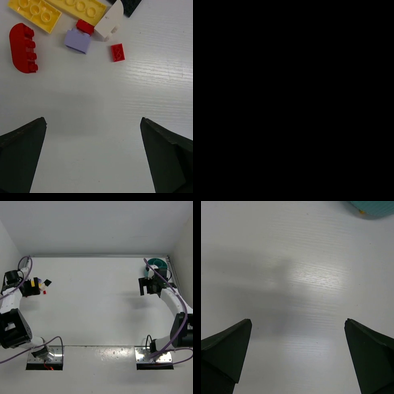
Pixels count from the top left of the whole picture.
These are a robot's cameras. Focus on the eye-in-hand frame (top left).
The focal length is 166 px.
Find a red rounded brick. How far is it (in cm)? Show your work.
Position in the image: (22, 46)
Edges: (19, 23), (26, 73)
Apparent size = √((26 - 19)² + (73 - 23)²) = 50 px
Physical size ≈ 6.2 cm
Distance from the camera = focal length × physical size / apparent size = 166 × 6.2 / 50 = 20.6 cm
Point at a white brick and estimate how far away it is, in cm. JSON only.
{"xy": [109, 20], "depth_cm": 21.1}
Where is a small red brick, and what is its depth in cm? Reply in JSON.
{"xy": [118, 53], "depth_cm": 24.1}
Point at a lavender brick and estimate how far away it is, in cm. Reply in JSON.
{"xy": [78, 41], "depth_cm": 21.5}
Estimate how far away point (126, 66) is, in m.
0.253
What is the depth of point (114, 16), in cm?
21.0
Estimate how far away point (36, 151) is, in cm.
12.8
